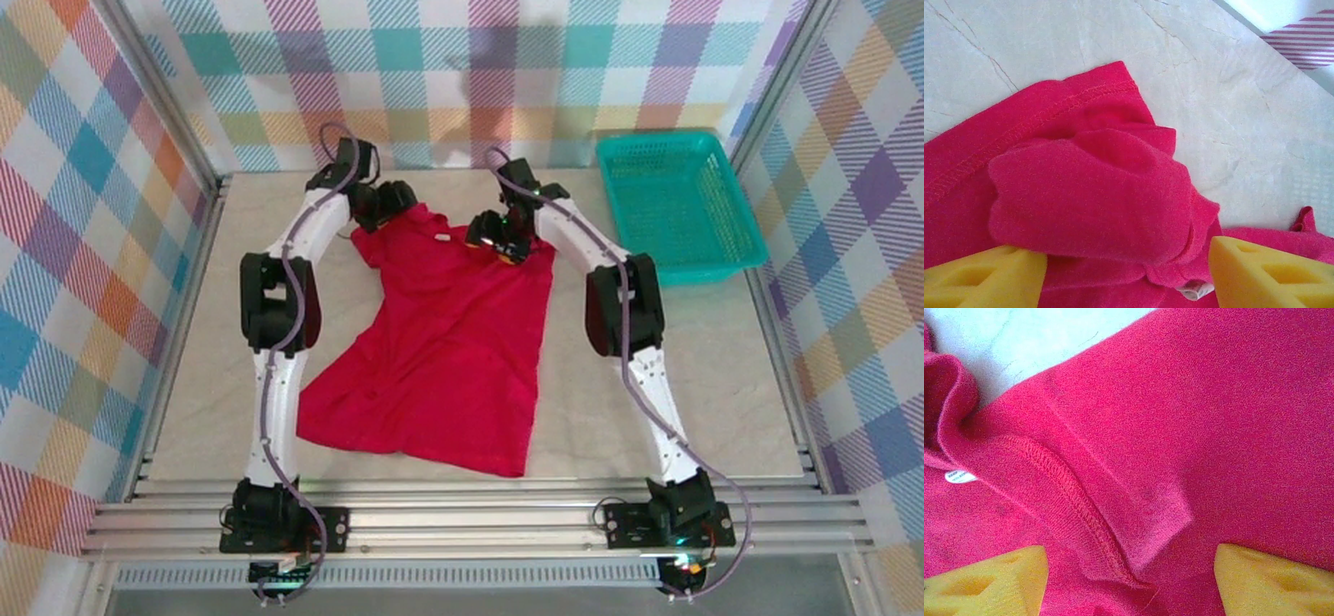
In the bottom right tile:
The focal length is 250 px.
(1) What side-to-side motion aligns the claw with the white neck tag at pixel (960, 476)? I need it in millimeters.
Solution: Should be 89 mm to the left.
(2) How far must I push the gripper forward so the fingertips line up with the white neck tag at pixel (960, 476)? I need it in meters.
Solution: Looks like 0.046 m.
